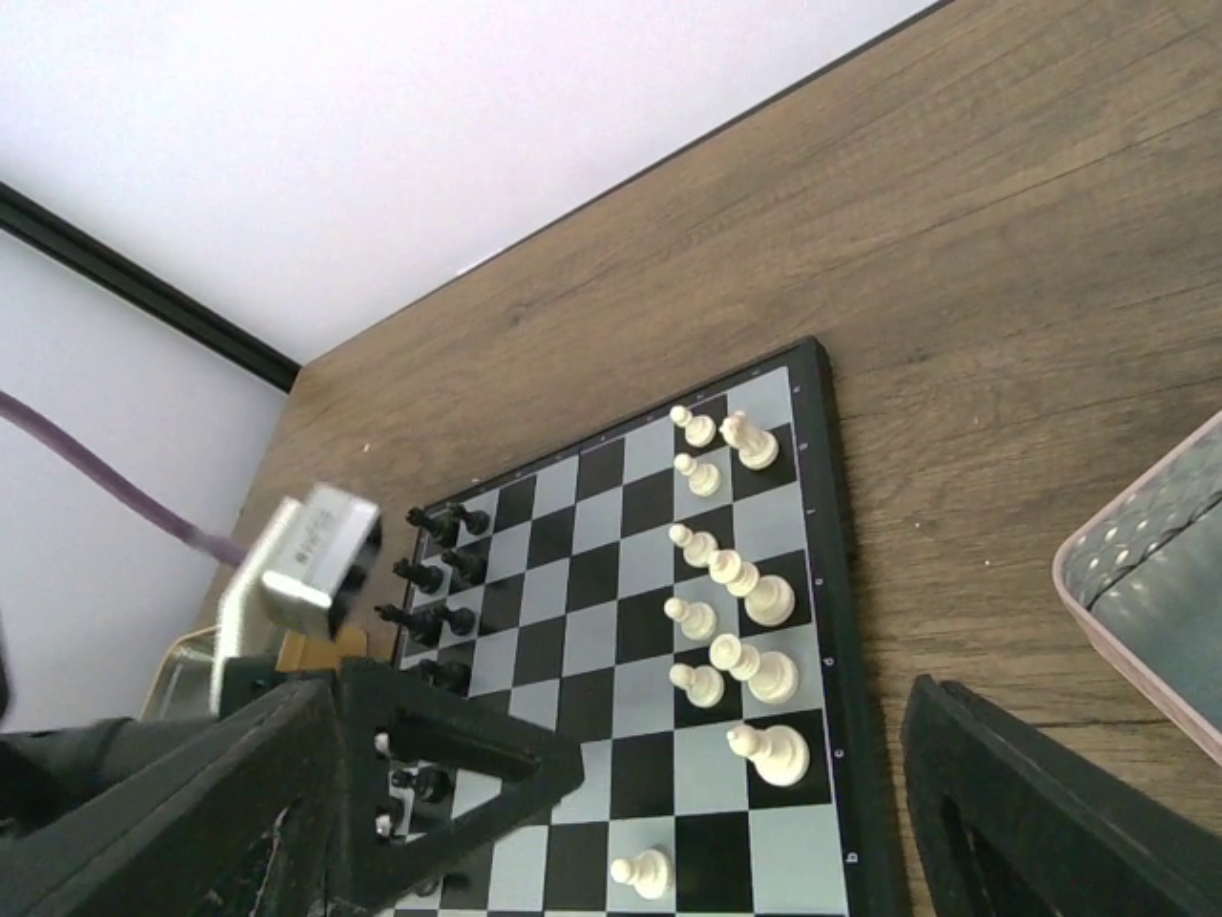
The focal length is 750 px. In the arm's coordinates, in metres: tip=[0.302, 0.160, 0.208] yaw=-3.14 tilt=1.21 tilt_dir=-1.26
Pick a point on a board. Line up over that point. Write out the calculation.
Board: pixel (575, 648)
Spot straight below the gripper: (1037, 906)
Gap right in the picture: about -0.163 m
Gap up in the picture: about 0.115 m
Picture right, in the arm's axes = (cos(yaw), sin(yaw)) = (cos(-3.14), sin(-3.14)) = (-1.000, -0.002)
Picture up, in the arm's axes = (-sin(yaw), cos(yaw)) = (0.002, -1.000)
Move = gap right * picture right + gap up * picture up = -0.163 * (-1.000, -0.002) + 0.115 * (0.002, -1.000) = (0.163, -0.115) m
New position = tip + move = (0.302, 0.160) + (0.163, -0.115) = (0.465, 0.045) m
Distance to move = sqrt(0.163^2 + (-0.115)^2) = 0.199 m
Lined up to begin with (within 0.02 m)? 0.199 >= 0.02, so no
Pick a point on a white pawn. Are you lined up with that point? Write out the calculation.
White pawn: pixel (778, 749)
Spot straight below the gripper: (1037, 906)
Gap right in the picture: about -0.061 m
Gap up in the picture: about 0.048 m
Picture right, in the arm's axes = (cos(yaw), sin(yaw)) = (cos(-3.14), sin(-3.14)) = (-1.000, -0.002)
Picture up, in the arm's axes = (-sin(yaw), cos(yaw)) = (0.002, -1.000)
Move = gap right * picture right + gap up * picture up = -0.061 * (-1.000, -0.002) + 0.048 * (0.002, -1.000) = (0.061, -0.048) m
New position = tip + move = (0.302, 0.160) + (0.061, -0.048) = (0.363, 0.112) m
Distance to move = sqrt(0.061^2 + (-0.048)^2) = 0.078 m
Lined up (within 0.02 m)? 0.078 >= 0.02, so no
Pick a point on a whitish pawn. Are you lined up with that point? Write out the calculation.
Whitish pawn: pixel (697, 428)
Spot straight below the gripper: (1037, 906)
Gap right in the picture: about -0.083 m
Gap up in the picture: about 0.204 m
Picture right, in the arm's axes = (cos(yaw), sin(yaw)) = (cos(-3.14), sin(-3.14)) = (-1.000, -0.002)
Picture up, in the arm's axes = (-sin(yaw), cos(yaw)) = (0.002, -1.000)
Move = gap right * picture right + gap up * picture up = -0.083 * (-1.000, -0.002) + 0.204 * (0.002, -1.000) = (0.083, -0.204) m
New position = tip + move = (0.302, 0.160) + (0.083, -0.204) = (0.385, -0.044) m
Distance to move = sqrt(0.083^2 + (-0.204)^2) = 0.220 m
Lined up (within 0.02 m)? 0.220 >= 0.02, so no
